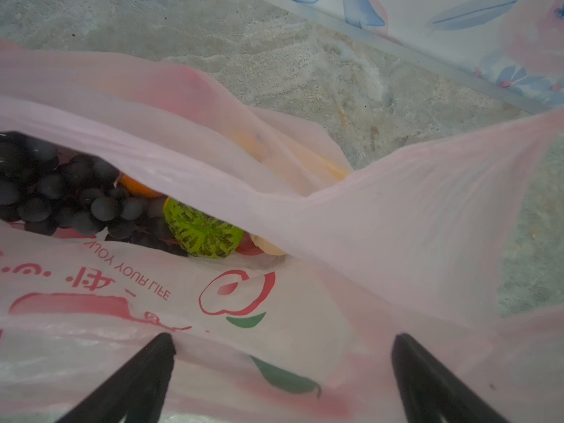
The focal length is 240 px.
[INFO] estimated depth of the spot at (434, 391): 7.0 cm.
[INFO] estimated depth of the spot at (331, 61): 29.6 cm.
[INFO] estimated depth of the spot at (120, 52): 26.3 cm.
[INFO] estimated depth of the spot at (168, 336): 9.2 cm.
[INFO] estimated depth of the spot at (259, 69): 28.2 cm.
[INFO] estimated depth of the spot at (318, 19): 31.0 cm.
